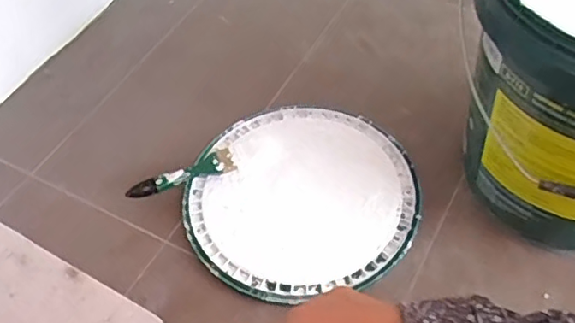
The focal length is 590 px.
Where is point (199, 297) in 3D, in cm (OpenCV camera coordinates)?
(-10.6, 16.4, 70.8)

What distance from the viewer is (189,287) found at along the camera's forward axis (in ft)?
2.360

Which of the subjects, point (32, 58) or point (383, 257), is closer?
point (383, 257)

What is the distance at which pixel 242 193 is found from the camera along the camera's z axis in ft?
2.610

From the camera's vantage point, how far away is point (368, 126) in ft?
2.807

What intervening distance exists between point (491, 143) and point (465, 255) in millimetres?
161

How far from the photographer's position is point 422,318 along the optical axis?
34.8 cm

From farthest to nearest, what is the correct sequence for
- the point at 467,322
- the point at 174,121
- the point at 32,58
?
1. the point at 32,58
2. the point at 174,121
3. the point at 467,322

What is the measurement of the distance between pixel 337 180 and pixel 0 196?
1.586 ft

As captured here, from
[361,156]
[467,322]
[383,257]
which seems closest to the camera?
[467,322]

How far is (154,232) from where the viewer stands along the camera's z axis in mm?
785

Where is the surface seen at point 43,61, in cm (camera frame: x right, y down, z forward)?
(-43.6, -17.9, 104.8)

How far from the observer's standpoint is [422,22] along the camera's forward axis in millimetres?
995

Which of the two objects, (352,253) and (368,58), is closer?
(352,253)

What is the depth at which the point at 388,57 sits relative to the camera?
984 mm

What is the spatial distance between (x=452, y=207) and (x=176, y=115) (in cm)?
44.2

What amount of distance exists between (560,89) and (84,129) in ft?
2.195

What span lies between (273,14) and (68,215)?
52.4cm

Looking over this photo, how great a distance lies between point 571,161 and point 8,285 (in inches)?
26.64

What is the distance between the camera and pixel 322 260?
2.387 feet

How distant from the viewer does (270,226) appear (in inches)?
30.11

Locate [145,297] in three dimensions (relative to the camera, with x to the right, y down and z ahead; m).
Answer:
(-0.175, 0.168, 0.722)

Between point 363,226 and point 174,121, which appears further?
point 174,121
